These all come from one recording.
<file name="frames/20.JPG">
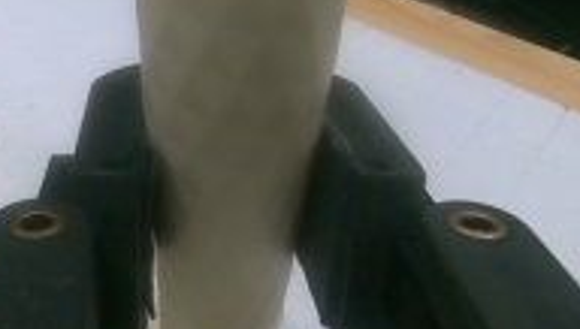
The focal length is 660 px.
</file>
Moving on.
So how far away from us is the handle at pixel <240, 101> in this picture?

75 millimeters.

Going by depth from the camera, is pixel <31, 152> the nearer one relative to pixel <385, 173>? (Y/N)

N.

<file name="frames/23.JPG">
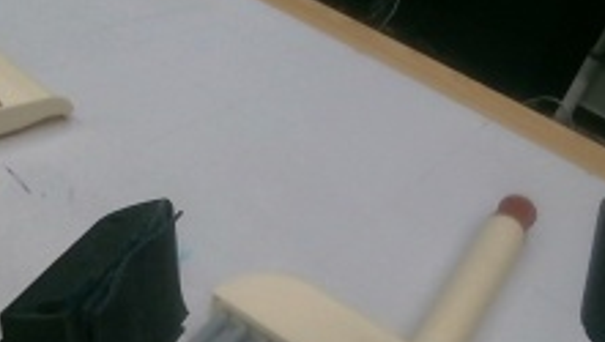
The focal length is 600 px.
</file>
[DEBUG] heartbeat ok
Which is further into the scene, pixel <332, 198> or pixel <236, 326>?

Pixel <332, 198>.

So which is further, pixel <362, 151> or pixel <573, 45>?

Pixel <573, 45>.

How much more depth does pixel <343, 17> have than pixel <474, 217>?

250 millimeters.

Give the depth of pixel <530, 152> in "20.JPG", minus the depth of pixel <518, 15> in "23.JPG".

-1391 millimeters.

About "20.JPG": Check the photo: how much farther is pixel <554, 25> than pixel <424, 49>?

1345 millimeters.

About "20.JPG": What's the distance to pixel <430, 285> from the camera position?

73 millimeters.

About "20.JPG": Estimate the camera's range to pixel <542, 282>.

68 millimeters.

